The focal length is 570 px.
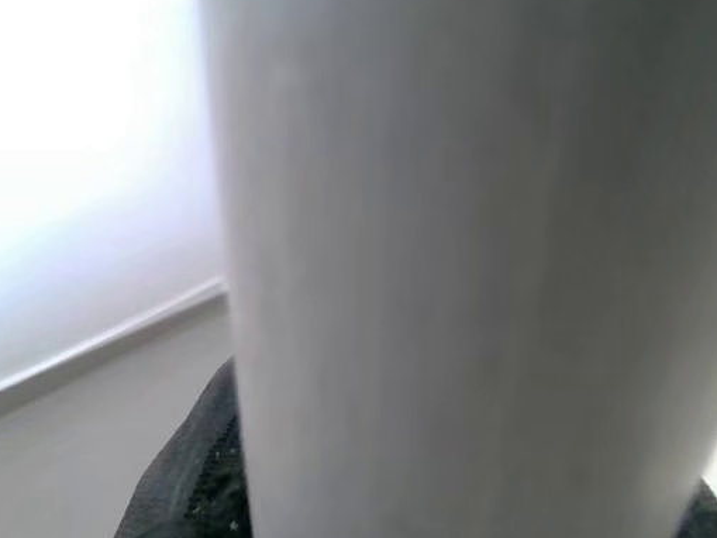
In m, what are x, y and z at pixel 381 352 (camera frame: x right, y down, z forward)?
(0.002, 0.007, 0.046)

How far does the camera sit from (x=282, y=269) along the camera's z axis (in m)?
0.048

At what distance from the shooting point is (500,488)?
4.9 centimetres

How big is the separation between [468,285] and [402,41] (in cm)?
1.8

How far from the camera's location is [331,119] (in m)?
0.042

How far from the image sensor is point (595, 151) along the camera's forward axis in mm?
40

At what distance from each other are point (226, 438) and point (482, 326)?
1.50 inches

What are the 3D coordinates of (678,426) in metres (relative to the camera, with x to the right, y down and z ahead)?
(0.030, 0.015, 0.052)

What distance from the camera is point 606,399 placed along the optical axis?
0.154 feet

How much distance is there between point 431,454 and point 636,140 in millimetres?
29

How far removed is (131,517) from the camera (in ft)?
0.205

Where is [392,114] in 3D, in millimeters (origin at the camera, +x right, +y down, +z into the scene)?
(2, -11, 41)

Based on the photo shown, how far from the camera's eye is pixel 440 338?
0.147 ft

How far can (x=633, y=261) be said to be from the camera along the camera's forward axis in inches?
1.70

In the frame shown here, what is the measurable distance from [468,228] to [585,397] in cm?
1.8

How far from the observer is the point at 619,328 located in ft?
0.148

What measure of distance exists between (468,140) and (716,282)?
2.5 centimetres
